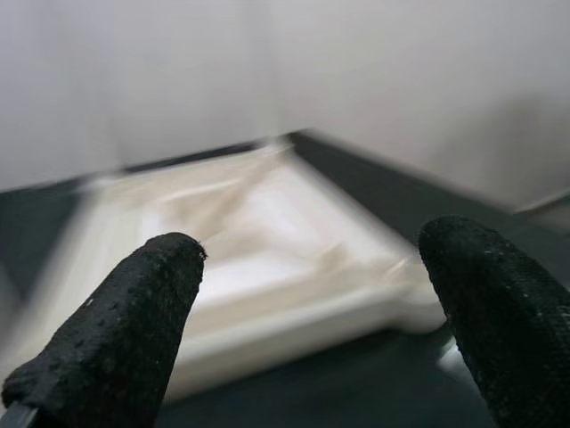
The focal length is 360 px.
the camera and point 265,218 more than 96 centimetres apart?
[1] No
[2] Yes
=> [1] No
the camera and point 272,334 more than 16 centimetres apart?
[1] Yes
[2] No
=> [1] Yes
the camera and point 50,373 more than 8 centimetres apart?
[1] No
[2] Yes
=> [1] No
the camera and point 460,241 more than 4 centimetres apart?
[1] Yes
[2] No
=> [1] Yes
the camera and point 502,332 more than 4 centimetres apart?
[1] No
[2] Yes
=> [2] Yes
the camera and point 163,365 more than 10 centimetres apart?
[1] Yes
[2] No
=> [2] No
